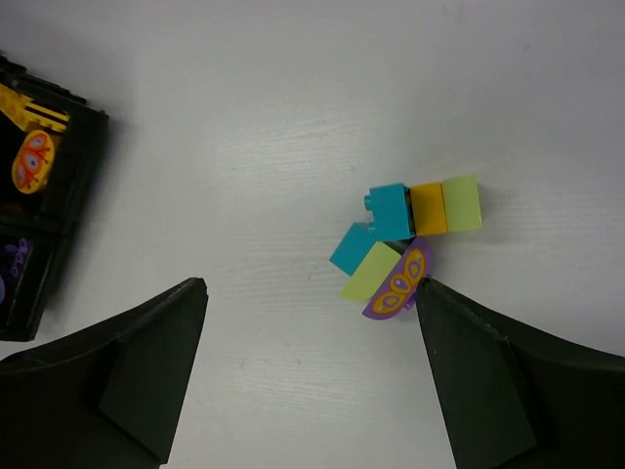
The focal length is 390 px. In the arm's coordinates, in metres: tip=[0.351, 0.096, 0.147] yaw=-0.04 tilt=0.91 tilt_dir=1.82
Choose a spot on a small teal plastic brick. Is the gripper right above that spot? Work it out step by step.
Small teal plastic brick: pixel (356, 243)
Spot straight below the gripper: (369, 264)
Gap right in the image ≈ -0.008 m
Gap up in the image ≈ 0.014 m
Image right, in the arm's axes = (cos(yaw), sin(yaw)) = (cos(-0.04), sin(-0.04)) = (0.999, -0.040)
Image up, in the arm's axes = (-sin(yaw), cos(yaw)) = (0.040, 0.999)
Move = gap right × image right + gap up × image up = -0.008 × (0.999, -0.040) + 0.014 × (0.040, 0.999) = (-0.007, 0.014) m
Target = tip + move = (0.351, 0.096) + (-0.007, 0.014) = (0.344, 0.110) m
Distance to move = √((-0.007)² + 0.014²) = 0.016 m
Lined up (within 0.02 m)? 0.016 < 0.02, so yes
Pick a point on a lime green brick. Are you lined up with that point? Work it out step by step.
Lime green brick: pixel (461, 195)
Spot straight below the gripper: (369, 264)
Gap right in the image ≈ 0.056 m
Gap up in the image ≈ 0.041 m
Image right, in the arm's axes = (cos(yaw), sin(yaw)) = (cos(-0.04), sin(-0.04)) = (0.999, -0.040)
Image up, in the arm's axes = (-sin(yaw), cos(yaw)) = (0.040, 0.999)
Move = gap right × image right + gap up × image up = 0.056 × (0.999, -0.040) + 0.041 × (0.040, 0.999) = (0.058, 0.039) m
Target = tip + move = (0.351, 0.096) + (0.058, 0.039) = (0.409, 0.135) m
Distance to move = √(0.058² + 0.039²) = 0.070 m
Lined up (within 0.02 m)? 0.070 ≥ 0.02, so no
